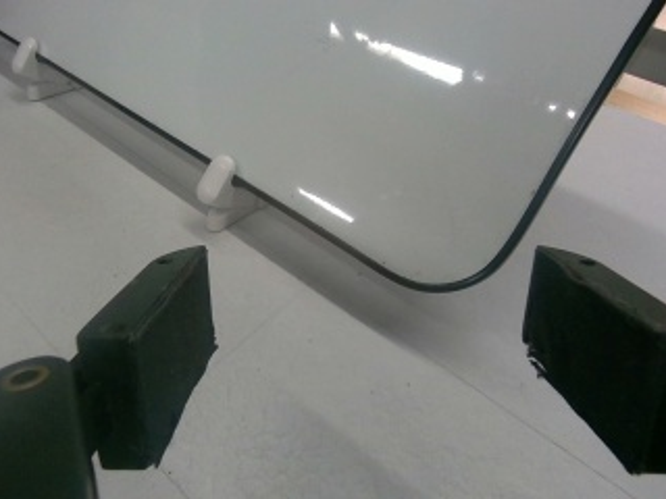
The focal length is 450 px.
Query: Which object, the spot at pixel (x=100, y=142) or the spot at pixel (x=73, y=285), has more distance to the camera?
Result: Comparing the spot at pixel (x=73, y=285) and the spot at pixel (x=100, y=142), the more distant object is the spot at pixel (x=100, y=142).
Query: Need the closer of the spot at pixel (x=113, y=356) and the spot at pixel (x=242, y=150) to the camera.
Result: In the comparison between the spot at pixel (x=113, y=356) and the spot at pixel (x=242, y=150), the closer to the camera is the spot at pixel (x=113, y=356).
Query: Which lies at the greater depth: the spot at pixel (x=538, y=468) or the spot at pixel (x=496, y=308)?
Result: From the camera's viewpoint, the farther of the spot at pixel (x=538, y=468) and the spot at pixel (x=496, y=308) is the spot at pixel (x=496, y=308).
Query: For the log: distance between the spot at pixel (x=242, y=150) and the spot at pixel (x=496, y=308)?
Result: The vector from the spot at pixel (x=242, y=150) to the spot at pixel (x=496, y=308) has a length of 133 mm.
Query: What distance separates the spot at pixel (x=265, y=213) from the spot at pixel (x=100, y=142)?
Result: The straight-line distance between the spot at pixel (x=265, y=213) and the spot at pixel (x=100, y=142) is 110 mm.
